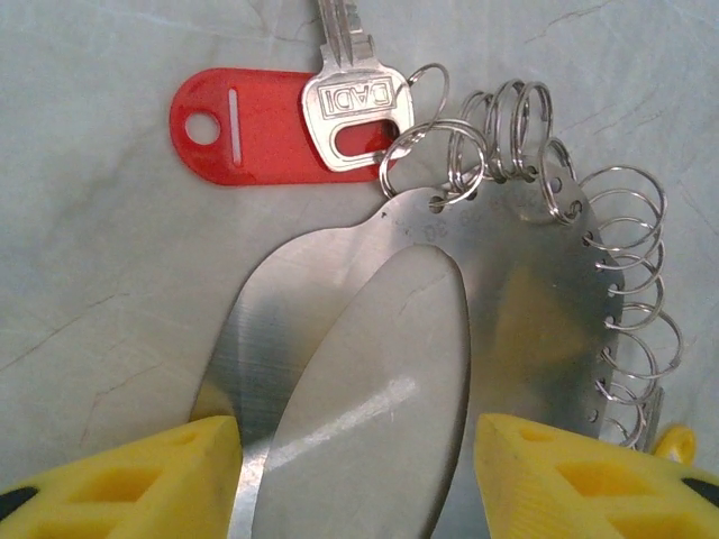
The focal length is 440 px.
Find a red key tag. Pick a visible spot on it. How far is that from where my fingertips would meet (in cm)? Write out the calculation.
Where the fingertips would meet: pixel (356, 437), depth: about 9.3 cm
Red key tag: pixel (263, 146), depth: about 8.7 cm
Ahead = object depth - fingertip depth = 8.7 - 9.3 = -0.6 cm
Right of the fingertips: about -1.9 cm
Down from the fingertips: about -6.0 cm
Distance = sqrt(ahead^2 + right^2 + down^2) = sqrt((-0.6)^2 + (-1.9)^2 + (-6.0)^2) = 6.3 cm
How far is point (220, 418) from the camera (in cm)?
8.7
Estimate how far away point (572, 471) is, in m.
0.070
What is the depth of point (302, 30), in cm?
9.0
